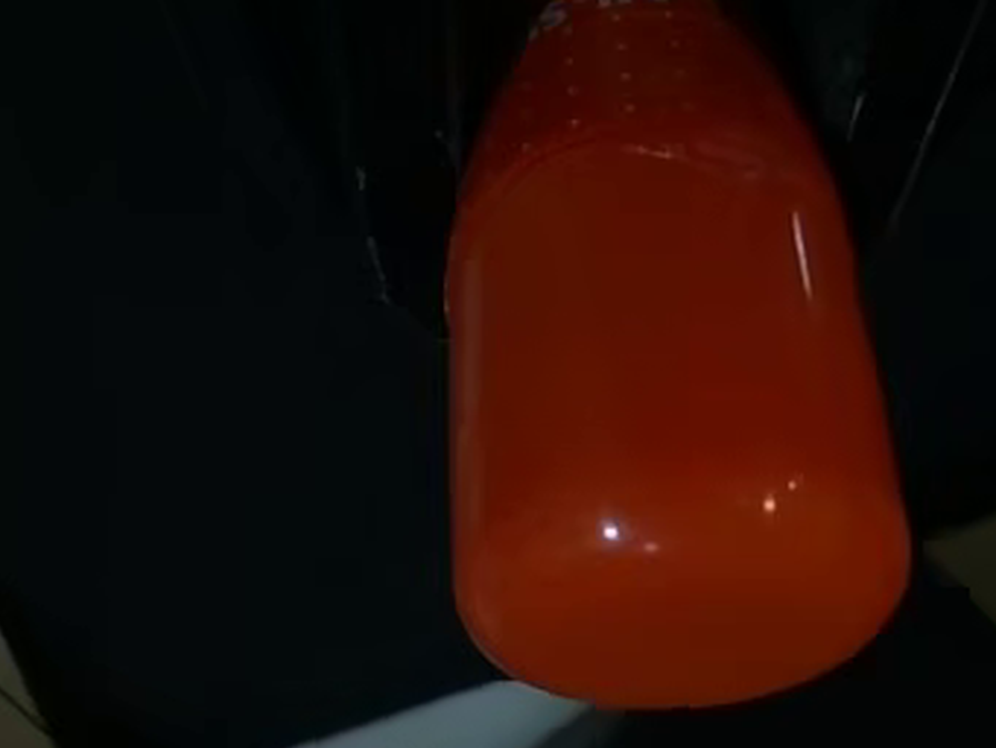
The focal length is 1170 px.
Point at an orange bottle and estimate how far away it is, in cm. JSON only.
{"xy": [682, 518], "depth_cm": 6.1}
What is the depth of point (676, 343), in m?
0.063
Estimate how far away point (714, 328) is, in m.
0.063
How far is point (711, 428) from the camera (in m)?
0.062
